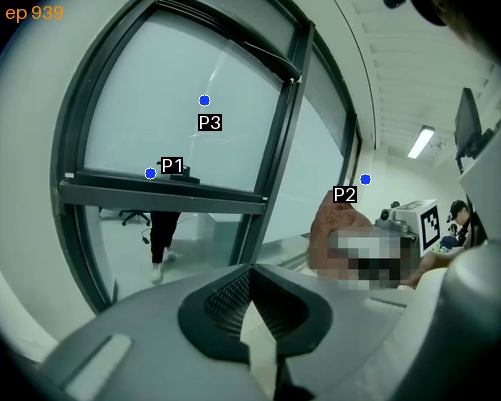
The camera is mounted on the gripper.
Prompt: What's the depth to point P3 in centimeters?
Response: about 44.2 cm

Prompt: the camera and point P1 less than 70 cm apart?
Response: yep

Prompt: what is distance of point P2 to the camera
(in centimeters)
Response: about 224.4 cm

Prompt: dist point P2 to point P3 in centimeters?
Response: about 329.6 cm

